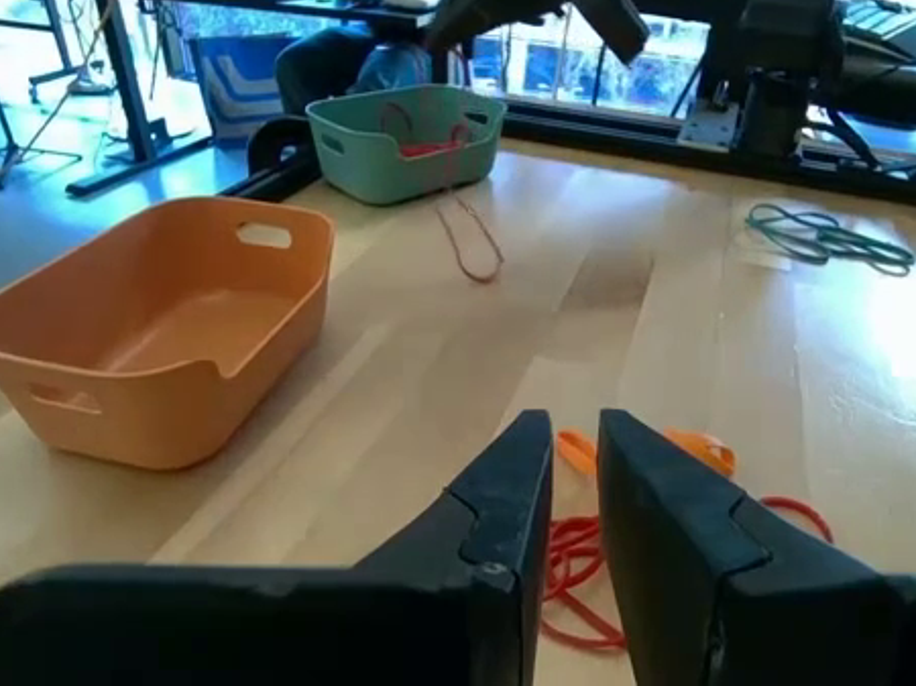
- Fingertips: closer than 20 centimetres to the teal basket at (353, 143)?
- No
- Please report the distance between the lens and the orange plastic tub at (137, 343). I need it in centimeters. Roughly is fine. Say it as you would aloud.
- Thirty-three centimetres
- is the gripper right of the orange plastic tub
- Yes
